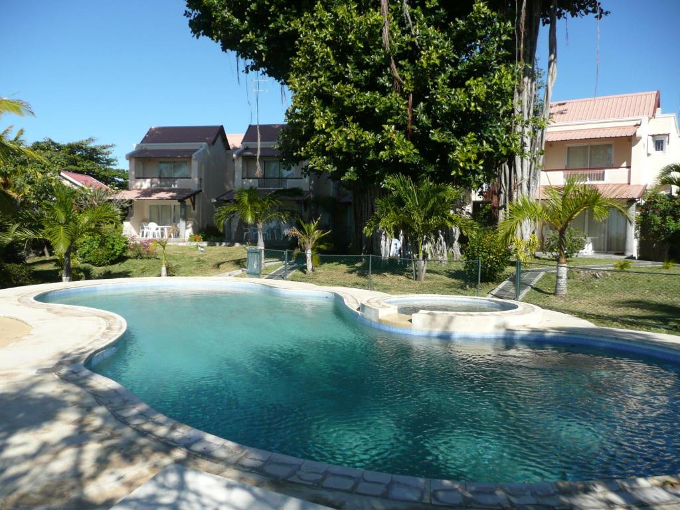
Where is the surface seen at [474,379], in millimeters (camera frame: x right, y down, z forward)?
(2037, 1886, 7512)

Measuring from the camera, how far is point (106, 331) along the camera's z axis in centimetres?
927

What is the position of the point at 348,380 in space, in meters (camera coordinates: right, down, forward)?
(0.12, 1.87, 7.43)

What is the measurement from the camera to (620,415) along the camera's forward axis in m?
6.04

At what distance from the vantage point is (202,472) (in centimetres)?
374

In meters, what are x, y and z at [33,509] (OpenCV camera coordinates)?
(-2.00, 1.66, 3.23)

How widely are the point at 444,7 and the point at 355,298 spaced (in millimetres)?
12177

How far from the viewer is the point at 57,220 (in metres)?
16.8

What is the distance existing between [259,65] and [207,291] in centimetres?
1103

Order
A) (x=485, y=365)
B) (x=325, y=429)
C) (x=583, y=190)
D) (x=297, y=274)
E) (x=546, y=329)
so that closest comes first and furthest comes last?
1. (x=325, y=429)
2. (x=485, y=365)
3. (x=546, y=329)
4. (x=583, y=190)
5. (x=297, y=274)

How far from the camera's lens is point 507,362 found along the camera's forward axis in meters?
8.42

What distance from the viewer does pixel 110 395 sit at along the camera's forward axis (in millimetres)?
5496

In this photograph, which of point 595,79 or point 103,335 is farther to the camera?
point 595,79

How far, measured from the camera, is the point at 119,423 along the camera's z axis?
4.72 meters

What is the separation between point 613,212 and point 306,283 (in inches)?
648

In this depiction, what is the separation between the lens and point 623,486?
3715 millimetres

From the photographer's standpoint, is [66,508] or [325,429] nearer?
[66,508]

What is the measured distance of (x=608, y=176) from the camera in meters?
24.1

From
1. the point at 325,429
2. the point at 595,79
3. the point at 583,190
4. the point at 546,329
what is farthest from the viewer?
the point at 595,79

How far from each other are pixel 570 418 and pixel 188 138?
3165 cm

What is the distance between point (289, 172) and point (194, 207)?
646cm

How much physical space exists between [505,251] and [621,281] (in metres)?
3.54

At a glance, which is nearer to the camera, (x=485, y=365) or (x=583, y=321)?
(x=485, y=365)
